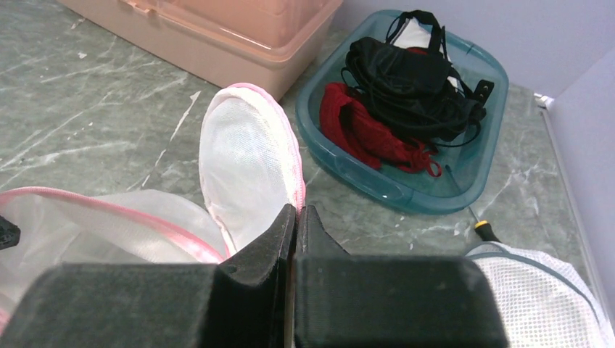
**Is the spot at pixel 364,235 further back in the scene than the spot at pixel 405,191? (yes/no)**
yes

**Does the spot at pixel 305,98 or the spot at pixel 534,188 sit farther from the camera?**
spot at pixel 534,188

**Looking at this photo, is the spot at pixel 465,116 or the spot at pixel 201,233 farther from where the picture was taken?**
spot at pixel 465,116

